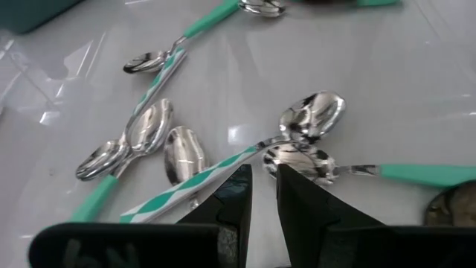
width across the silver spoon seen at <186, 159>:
3.3 cm.
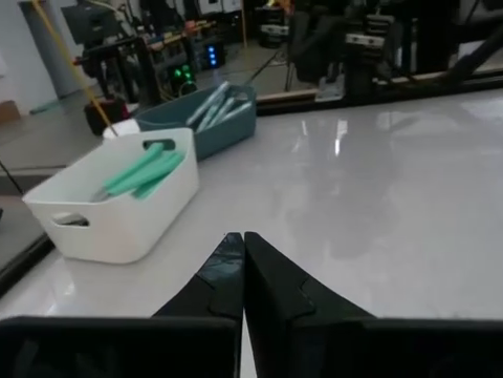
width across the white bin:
20.3 cm.
